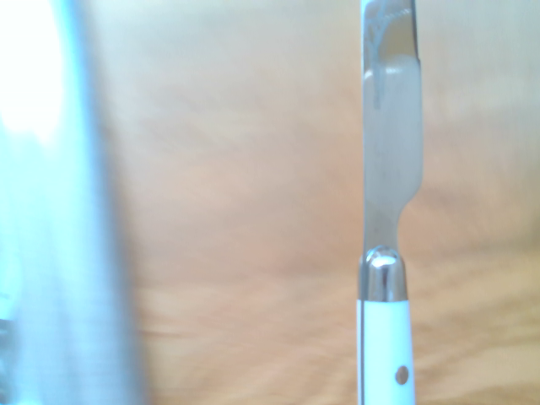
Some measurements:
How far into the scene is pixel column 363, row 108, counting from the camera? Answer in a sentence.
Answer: Measured from the camera, pixel column 363, row 108 is 7.4 in away.
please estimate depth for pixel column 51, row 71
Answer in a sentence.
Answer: The depth of pixel column 51, row 71 is 7.5 in.
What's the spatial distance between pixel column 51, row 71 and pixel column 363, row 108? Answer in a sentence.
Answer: The straight-line distance between pixel column 51, row 71 and pixel column 363, row 108 is 4.5 in.
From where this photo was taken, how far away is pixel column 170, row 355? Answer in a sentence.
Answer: Pixel column 170, row 355 has a depth from the camera of 7.6 in.
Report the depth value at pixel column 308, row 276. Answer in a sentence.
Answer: In this image, the depth of pixel column 308, row 276 is roughly 7.5 in.
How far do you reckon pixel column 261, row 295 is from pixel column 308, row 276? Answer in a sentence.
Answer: The segment joining pixel column 261, row 295 and pixel column 308, row 276 has a length of 0.8 in.
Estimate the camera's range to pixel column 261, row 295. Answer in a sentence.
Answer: From where the picture was taken, pixel column 261, row 295 is about 7.5 in away.
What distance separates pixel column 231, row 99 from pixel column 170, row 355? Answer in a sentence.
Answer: In the real scene, pixel column 231, row 99 and pixel column 170, row 355 are separated by 3.9 in, point to point.
